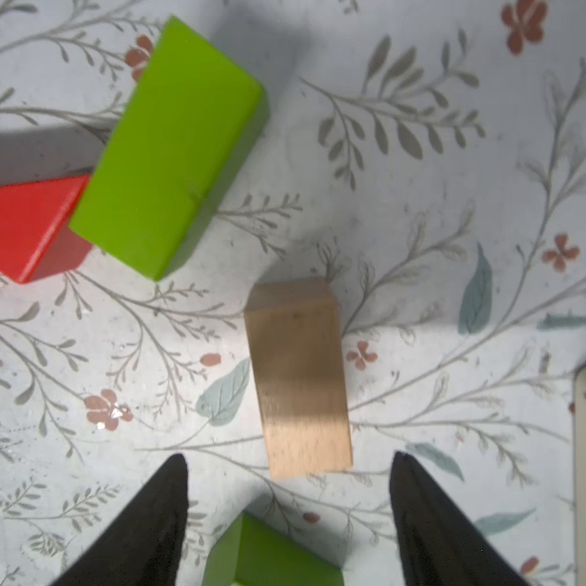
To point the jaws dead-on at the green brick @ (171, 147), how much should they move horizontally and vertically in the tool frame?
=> 3.5 cm to the left, then 8.0 cm up
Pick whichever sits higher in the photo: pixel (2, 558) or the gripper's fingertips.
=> the gripper's fingertips
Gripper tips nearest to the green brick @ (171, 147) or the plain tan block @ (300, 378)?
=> the plain tan block
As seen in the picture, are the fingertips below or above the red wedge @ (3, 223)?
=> below
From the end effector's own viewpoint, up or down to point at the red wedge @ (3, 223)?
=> up
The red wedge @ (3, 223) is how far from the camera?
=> 9.4 cm
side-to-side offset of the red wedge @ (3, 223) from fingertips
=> 8.4 cm to the left
